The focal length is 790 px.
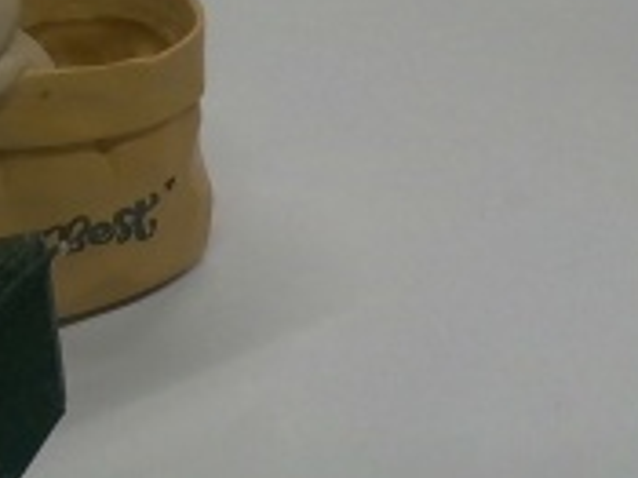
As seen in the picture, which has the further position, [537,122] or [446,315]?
[537,122]

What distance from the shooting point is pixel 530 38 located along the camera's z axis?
0.398 m

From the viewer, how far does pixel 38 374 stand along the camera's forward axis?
0.083 m

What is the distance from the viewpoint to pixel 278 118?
1.042 feet

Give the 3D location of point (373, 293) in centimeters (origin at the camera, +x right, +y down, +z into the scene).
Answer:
(1.7, 1.7, 24.2)

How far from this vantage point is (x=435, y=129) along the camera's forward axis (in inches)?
12.60

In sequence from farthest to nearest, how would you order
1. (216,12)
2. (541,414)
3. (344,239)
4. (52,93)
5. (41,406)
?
(216,12) > (344,239) > (541,414) > (52,93) > (41,406)

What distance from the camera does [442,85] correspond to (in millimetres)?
351

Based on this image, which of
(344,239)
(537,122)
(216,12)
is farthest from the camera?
(216,12)

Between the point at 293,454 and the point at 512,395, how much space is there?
63 millimetres

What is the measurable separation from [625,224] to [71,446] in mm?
198

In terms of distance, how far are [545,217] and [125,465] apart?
167mm

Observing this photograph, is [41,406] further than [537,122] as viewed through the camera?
No

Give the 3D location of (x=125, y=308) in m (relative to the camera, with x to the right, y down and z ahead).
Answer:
(-0.055, 0.020, 0.229)

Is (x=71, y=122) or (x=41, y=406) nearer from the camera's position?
(x=41, y=406)

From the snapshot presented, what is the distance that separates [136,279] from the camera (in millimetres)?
223

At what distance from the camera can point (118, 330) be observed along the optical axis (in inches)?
8.76

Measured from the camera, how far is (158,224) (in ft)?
0.713

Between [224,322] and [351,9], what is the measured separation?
23.3 centimetres

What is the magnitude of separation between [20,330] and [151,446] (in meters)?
0.121

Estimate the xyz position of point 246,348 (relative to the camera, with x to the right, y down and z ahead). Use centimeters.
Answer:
(-2.0, 3.0, 22.1)

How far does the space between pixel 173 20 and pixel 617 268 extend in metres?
0.162

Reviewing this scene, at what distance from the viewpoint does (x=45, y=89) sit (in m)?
0.178
